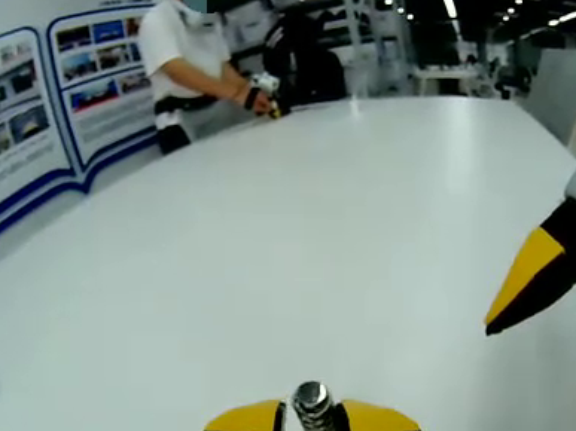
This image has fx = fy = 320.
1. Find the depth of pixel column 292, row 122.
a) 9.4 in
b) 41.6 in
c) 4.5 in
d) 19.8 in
b
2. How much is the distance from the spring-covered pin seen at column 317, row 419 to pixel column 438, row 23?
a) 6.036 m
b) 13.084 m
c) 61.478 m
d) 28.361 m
a
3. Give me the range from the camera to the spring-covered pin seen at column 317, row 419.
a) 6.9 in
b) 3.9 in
b
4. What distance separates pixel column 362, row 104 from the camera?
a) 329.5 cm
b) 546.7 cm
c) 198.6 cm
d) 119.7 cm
d
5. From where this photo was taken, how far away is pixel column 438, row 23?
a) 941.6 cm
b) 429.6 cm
b
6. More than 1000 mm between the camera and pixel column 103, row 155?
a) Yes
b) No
a
